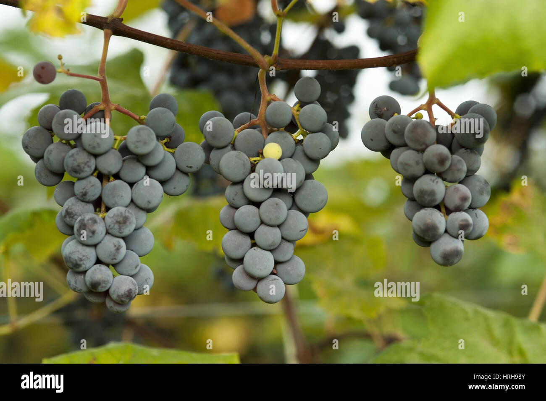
The grape cluster at 108,190 is roughly 2.7 inches across.
Width-wise, the single grape at 78,256 comes in at 0.6 inches.
A straight line from the single grape at 78,256 to the grape cluster at 108,190 would be 1.3 inches long.
From one end to the other, the grape cluster at 108,190 is roughly 3.9 inches.
The camera sees the grape cluster at 108,190 at a depth of 13.9 inches.
